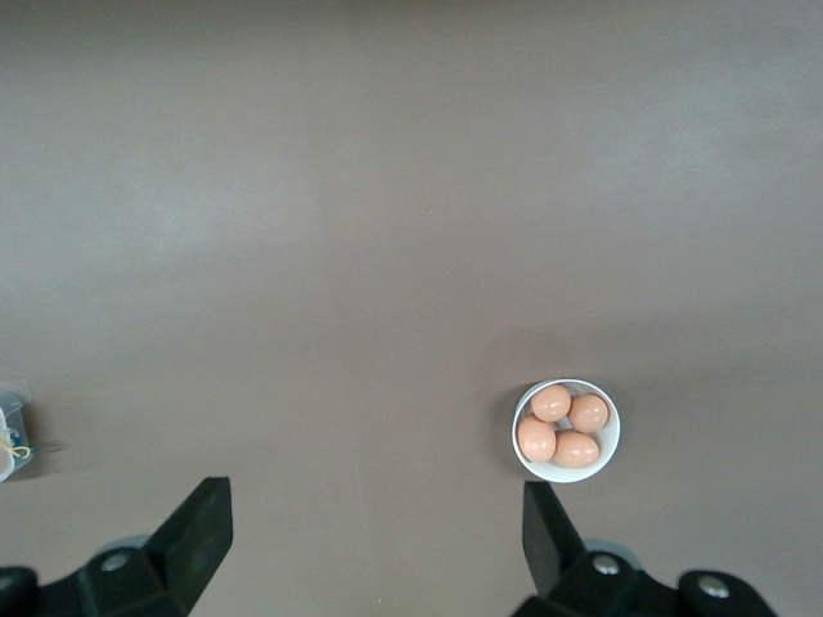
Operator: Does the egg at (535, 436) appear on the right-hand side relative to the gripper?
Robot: yes
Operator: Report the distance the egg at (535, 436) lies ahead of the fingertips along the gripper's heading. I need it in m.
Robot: 0.368 m
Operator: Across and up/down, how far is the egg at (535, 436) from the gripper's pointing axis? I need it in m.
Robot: right by 0.147 m, down by 0.122 m
